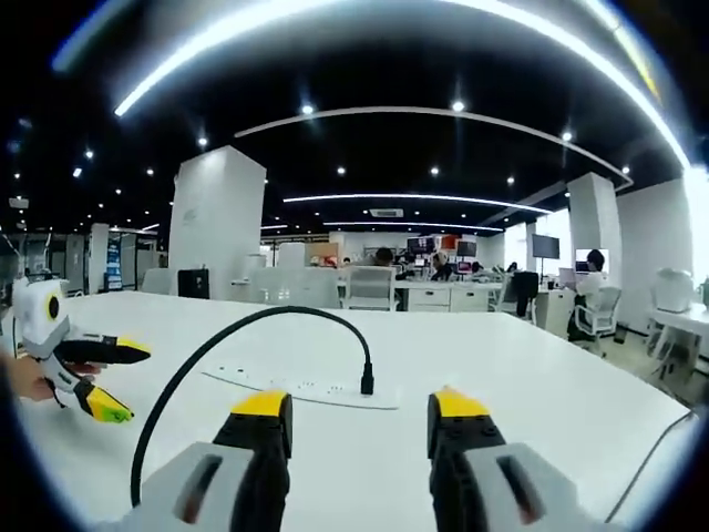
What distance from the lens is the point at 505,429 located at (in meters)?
0.176

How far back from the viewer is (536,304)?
2.048m

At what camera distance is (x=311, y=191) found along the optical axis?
4.876 metres

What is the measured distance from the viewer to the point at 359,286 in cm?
215.7

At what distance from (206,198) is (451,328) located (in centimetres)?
294.0

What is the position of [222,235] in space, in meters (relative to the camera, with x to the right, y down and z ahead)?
(-1.650, -0.545, 2.456)

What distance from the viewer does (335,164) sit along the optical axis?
3781 mm

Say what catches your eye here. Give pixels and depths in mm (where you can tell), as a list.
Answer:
- flat socket strip [299, 389]: 285 mm
- black cable [214, 341]
- plug [367, 385]: 271 mm

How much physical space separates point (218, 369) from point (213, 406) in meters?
0.108

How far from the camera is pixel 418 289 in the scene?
212.5 cm

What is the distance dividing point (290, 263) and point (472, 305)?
72.46 inches

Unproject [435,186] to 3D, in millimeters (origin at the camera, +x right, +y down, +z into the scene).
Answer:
(1598, -1934, 4368)

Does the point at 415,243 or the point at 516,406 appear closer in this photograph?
the point at 516,406

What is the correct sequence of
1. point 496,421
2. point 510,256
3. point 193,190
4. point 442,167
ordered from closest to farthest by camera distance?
point 496,421 → point 193,190 → point 442,167 → point 510,256

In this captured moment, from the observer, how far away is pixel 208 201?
2.303 metres

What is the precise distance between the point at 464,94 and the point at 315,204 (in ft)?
12.050

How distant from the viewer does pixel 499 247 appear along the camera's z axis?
4860 millimetres

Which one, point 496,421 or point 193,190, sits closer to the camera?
point 496,421
